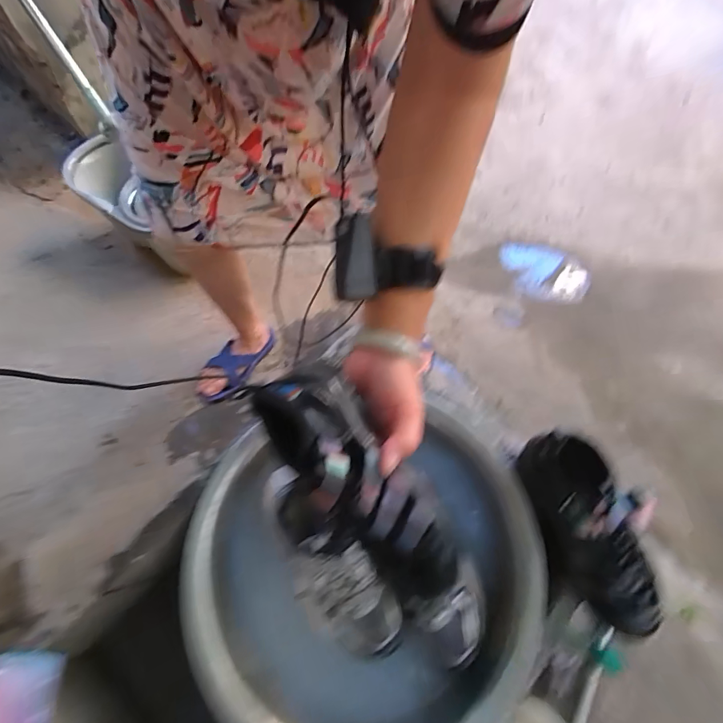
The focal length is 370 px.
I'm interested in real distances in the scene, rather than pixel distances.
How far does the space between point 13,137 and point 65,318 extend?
125.6 cm

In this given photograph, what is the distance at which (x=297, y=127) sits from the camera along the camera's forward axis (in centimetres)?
53.2

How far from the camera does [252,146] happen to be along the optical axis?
20.85 inches

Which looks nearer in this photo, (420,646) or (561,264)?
(420,646)

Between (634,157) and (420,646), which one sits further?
(634,157)

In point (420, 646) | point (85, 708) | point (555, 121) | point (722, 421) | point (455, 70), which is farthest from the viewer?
point (555, 121)

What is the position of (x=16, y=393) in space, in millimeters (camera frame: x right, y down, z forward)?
(-872, 80, 940)

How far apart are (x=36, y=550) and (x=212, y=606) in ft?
2.122

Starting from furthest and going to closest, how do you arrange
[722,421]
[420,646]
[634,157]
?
[634,157] → [722,421] → [420,646]

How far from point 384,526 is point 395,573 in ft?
0.112

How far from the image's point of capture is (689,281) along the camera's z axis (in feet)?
4.234

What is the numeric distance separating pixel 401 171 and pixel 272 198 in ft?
1.099

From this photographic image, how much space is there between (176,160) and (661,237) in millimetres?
1641

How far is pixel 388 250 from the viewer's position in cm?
31.2

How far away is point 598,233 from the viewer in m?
1.374

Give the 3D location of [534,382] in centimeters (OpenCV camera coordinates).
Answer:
(50.3, 6.1, 107.8)

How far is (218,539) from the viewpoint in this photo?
43.9cm

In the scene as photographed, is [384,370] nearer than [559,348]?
Yes

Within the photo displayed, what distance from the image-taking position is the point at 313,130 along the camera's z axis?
53.9 cm

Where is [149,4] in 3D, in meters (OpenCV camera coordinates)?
(-0.213, -0.359, 0.373)

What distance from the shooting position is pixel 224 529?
1.462 ft

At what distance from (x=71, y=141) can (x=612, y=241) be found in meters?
2.264

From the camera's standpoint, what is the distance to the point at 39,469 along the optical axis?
0.883 m
